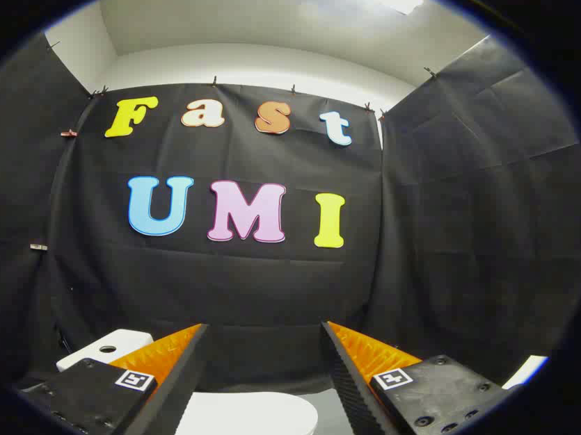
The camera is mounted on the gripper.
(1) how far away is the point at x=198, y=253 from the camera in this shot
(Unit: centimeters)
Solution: Around 90.6 centimeters
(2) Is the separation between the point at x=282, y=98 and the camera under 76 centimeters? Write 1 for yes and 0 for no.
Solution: 0
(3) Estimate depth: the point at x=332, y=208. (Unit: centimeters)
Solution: Around 116.9 centimeters
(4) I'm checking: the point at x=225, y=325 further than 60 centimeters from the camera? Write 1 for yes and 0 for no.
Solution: 1
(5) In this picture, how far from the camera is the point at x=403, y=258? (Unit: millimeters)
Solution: Around 1085 millimeters
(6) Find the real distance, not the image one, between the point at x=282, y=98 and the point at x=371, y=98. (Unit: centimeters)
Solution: Around 79.7 centimeters
